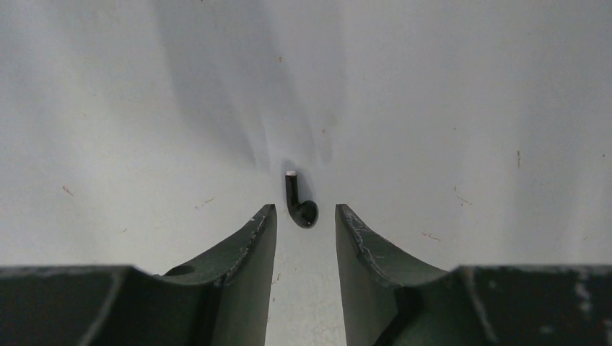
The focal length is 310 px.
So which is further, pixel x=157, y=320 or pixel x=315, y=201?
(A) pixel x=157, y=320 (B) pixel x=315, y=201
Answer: (B) pixel x=315, y=201
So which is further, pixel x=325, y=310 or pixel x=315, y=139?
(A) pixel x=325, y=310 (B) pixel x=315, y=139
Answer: (A) pixel x=325, y=310
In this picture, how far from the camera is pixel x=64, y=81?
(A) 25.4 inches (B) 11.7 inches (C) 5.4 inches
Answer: (C) 5.4 inches
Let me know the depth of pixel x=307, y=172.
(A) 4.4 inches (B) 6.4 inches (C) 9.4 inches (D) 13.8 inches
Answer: (B) 6.4 inches
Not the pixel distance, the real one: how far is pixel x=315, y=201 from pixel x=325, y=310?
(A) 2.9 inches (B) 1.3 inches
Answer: (A) 2.9 inches
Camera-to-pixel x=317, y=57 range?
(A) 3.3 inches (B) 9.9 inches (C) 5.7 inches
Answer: (C) 5.7 inches
